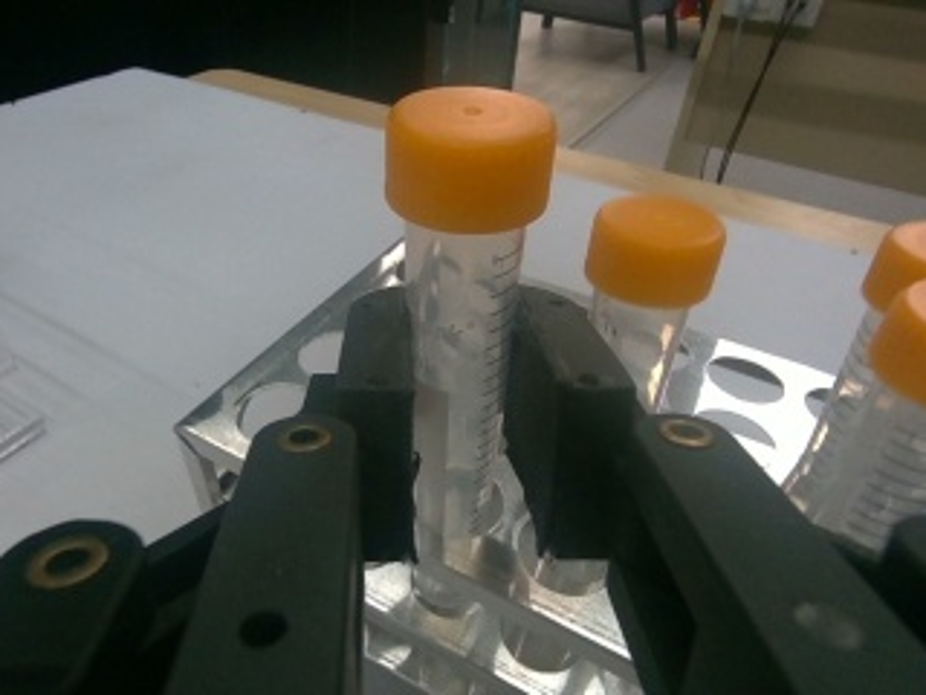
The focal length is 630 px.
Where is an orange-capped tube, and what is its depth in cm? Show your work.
Position in the image: (658, 236)
Endpoints: (586, 274), (686, 312)
Size in the image = √((686 − 586)² + (312 − 274)²) = 107 px
Physical size ≈ 1.7 cm
Distance from the camera = focal length × physical size ÷ size in the image = 630 × 1.7 ÷ 107 = 10.0 cm
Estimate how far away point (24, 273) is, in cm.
31.3
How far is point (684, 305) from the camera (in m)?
0.100
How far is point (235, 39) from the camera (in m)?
1.180
